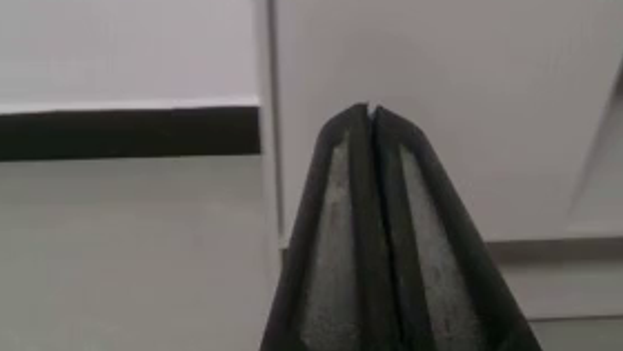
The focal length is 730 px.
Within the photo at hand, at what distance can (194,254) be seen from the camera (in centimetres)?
85.6

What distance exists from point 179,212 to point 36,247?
0.170 metres

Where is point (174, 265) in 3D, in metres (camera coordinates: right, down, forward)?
(-0.158, 0.104, 0.844)

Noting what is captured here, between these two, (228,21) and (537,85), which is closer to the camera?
(537,85)

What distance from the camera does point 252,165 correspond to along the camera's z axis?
945 mm

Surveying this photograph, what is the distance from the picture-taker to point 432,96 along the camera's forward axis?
55.0cm

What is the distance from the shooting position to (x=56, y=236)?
870mm

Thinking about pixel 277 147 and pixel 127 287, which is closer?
pixel 277 147

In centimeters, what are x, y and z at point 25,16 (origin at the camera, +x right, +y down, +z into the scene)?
(-32.2, -17.9, 81.8)

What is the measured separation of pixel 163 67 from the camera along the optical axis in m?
0.874

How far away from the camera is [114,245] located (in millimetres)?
863

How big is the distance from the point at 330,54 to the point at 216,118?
0.426 m

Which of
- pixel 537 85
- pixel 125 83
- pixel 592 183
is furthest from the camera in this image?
pixel 125 83

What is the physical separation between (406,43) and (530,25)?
0.089 meters

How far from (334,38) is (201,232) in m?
0.431

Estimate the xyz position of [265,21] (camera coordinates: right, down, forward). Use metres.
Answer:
(-0.031, -0.103, 0.484)

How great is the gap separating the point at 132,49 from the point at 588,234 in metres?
0.539

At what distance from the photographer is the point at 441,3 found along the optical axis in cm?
49.4

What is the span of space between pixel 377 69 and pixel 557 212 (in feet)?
0.798

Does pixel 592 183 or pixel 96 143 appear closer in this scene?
pixel 592 183

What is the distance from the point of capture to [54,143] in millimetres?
926

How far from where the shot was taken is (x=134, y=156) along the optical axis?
0.950 metres

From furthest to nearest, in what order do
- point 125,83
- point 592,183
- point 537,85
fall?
point 125,83, point 592,183, point 537,85
